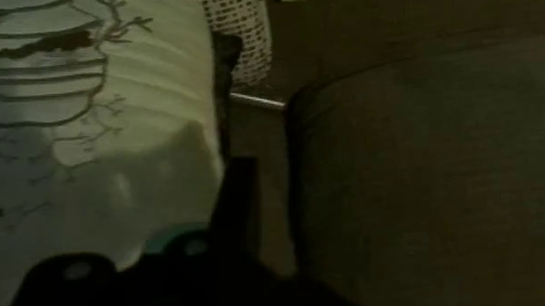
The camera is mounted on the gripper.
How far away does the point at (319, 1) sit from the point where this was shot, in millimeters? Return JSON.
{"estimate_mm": 813}
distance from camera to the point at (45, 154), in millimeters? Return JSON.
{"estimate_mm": 349}
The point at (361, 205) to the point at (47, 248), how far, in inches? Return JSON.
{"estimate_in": 18.7}
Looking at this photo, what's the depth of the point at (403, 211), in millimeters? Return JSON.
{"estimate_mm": 721}
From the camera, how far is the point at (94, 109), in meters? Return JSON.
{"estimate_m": 0.371}
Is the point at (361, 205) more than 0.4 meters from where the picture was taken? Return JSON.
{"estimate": true}
